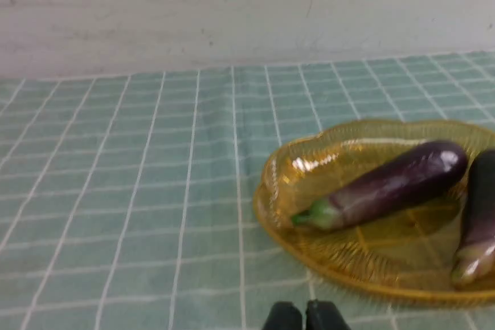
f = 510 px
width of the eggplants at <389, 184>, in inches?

Just about 1.5in.

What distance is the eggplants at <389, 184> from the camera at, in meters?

Its depth is about 0.407m.

